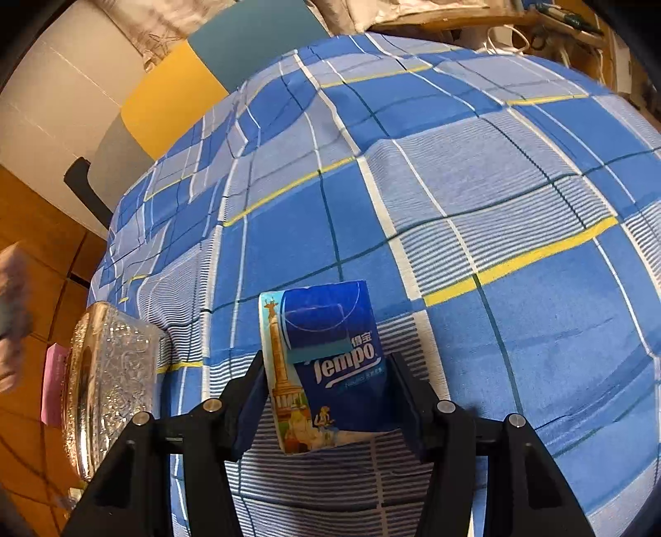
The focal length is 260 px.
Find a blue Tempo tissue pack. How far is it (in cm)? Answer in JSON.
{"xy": [324, 360], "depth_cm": 9.5}
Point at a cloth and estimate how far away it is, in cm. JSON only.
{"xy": [490, 193], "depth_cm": 14.0}
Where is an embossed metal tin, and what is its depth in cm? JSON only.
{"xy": [118, 362], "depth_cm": 16.1}
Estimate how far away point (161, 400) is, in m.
0.20
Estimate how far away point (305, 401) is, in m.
0.09
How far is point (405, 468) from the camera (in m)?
0.10
